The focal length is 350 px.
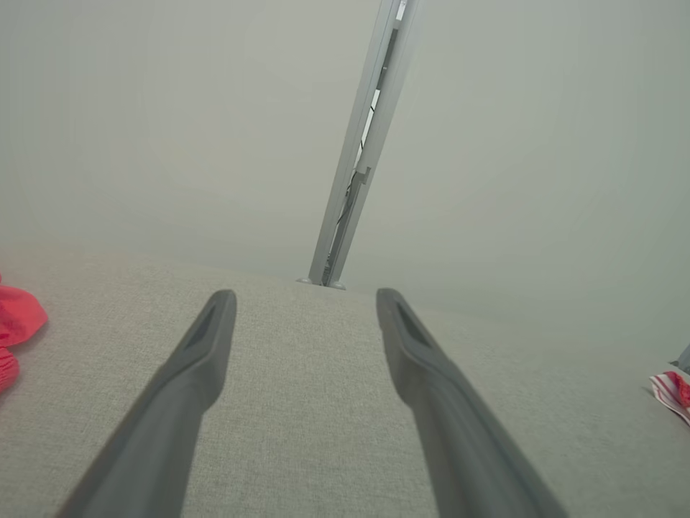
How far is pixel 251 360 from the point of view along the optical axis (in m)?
0.30

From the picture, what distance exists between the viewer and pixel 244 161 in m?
0.66

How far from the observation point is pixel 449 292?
855 mm

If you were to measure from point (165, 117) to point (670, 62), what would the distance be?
37.65 inches

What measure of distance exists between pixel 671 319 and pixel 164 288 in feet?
3.85

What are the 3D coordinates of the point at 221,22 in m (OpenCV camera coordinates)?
(-0.201, -0.389, 0.554)

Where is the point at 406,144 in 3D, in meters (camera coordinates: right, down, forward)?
(0.119, -0.223, 0.709)

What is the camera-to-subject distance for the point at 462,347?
1.411 feet

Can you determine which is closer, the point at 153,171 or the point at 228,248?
the point at 153,171

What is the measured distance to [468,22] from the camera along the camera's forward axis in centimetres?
63.4

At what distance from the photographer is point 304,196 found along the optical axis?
70.8 cm

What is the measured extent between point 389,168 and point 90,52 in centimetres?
56.1

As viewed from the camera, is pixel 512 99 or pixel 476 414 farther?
pixel 512 99

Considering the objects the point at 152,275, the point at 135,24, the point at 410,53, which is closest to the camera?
the point at 152,275

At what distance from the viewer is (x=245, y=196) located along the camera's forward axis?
2.258ft

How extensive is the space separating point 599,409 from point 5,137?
0.98m

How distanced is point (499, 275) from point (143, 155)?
2.606ft

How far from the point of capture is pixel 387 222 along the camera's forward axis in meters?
0.77

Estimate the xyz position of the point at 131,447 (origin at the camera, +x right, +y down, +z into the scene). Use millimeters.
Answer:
(-36, 32, 57)

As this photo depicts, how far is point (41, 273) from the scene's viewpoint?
33.8cm

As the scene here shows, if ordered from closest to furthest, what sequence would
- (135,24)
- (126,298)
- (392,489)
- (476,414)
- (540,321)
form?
(476,414), (392,489), (126,298), (135,24), (540,321)

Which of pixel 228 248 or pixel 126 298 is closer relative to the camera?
pixel 126 298

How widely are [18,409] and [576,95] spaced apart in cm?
91.7
